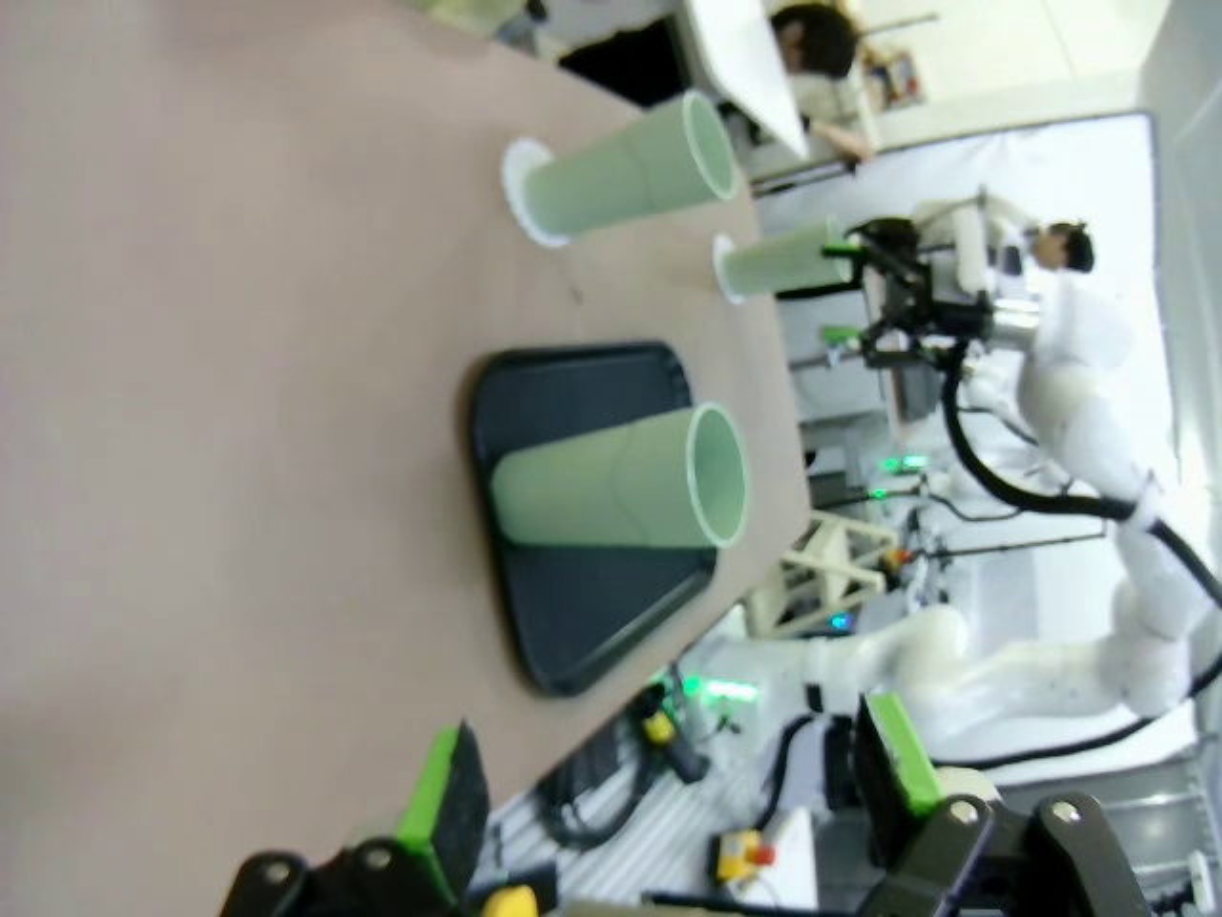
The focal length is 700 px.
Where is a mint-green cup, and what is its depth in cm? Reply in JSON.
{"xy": [655, 482], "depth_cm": 39.3}
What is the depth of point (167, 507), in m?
0.28
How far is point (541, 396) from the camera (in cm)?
53.7
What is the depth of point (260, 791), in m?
0.30
